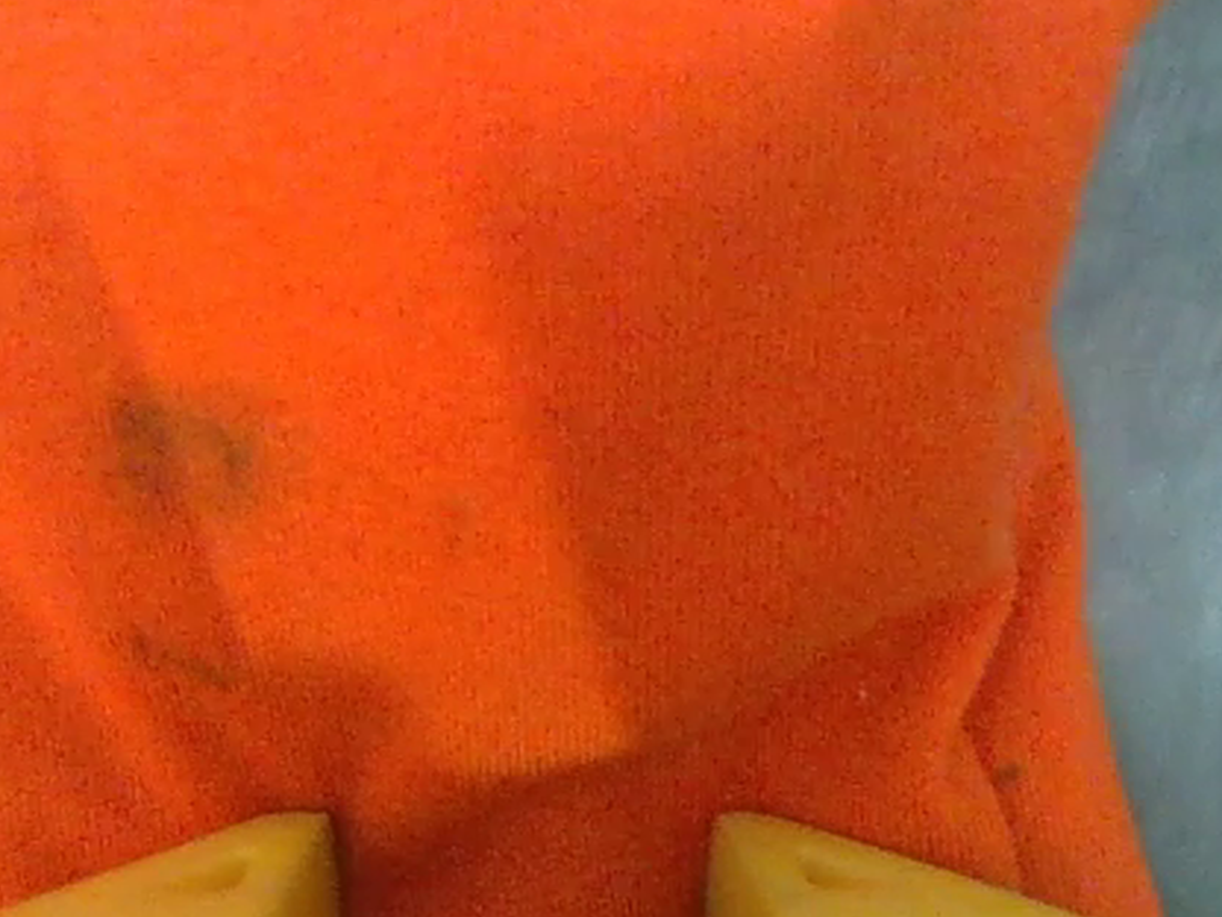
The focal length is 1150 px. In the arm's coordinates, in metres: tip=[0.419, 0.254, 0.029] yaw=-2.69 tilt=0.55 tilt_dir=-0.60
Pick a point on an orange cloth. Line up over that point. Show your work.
Orange cloth: at (286, 277)
Going straight down, the gripper lands at: (527, 869)
Error right in the picture ≈ -0.018 m
Error up in the picture ≈ 0.049 m
Picture right, in the arm's axes = (cos(yaw), sin(yaw)) = (cos(-2.69), sin(-2.69)) = (-0.900, -0.436)
Picture up, in the arm's axes = (-sin(yaw), cos(yaw)) = (0.436, -0.900)
Move = error right × picture right + error up × picture up = -0.018 × (-0.900, -0.436) + 0.049 × (0.436, -0.900) = (0.038, -0.036) m
Target = tip + move = (0.419, 0.254) + (0.038, -0.036) = (0.457, 0.218) m
Distance to move = √(0.038² + (-0.036)²) = 0.052 m
Lined up before the move (within 0.02 m)? 0.052 ≥ 0.02, so no
